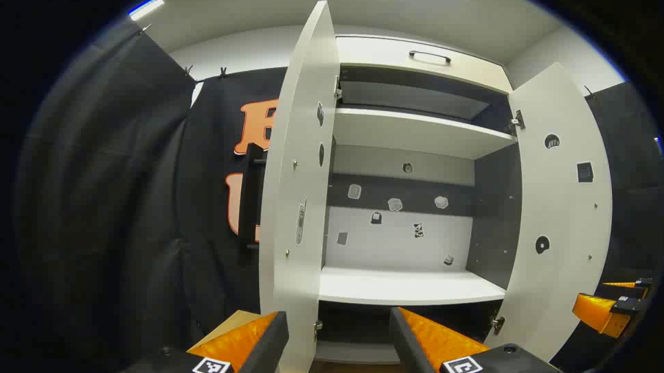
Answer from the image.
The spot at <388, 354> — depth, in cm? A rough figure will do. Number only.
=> 38
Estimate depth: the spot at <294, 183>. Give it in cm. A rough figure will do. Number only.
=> 22
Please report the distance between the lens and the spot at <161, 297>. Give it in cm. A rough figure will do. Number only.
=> 69
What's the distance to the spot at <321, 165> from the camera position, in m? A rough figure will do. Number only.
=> 0.36
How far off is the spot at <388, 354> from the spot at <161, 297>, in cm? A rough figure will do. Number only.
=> 104
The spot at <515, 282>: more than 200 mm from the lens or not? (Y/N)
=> Y
